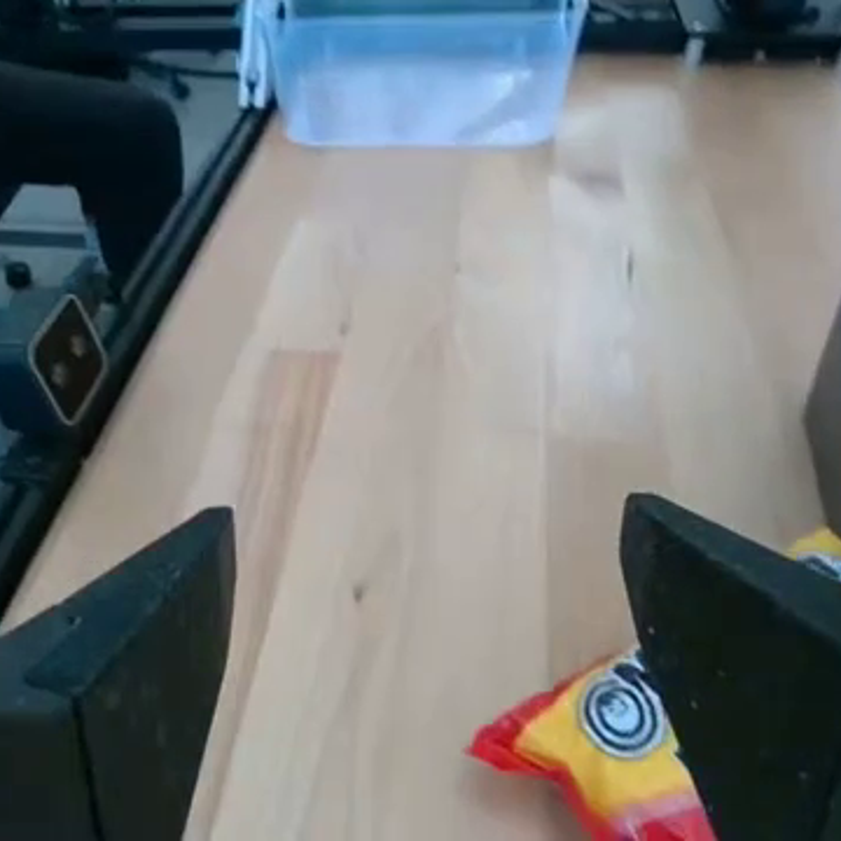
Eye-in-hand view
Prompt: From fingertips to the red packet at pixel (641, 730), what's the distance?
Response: 13 cm

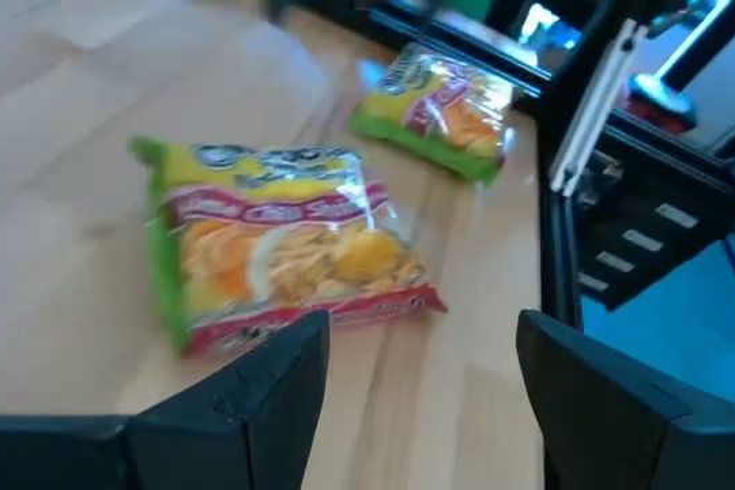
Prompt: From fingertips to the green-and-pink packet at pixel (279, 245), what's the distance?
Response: 11 cm

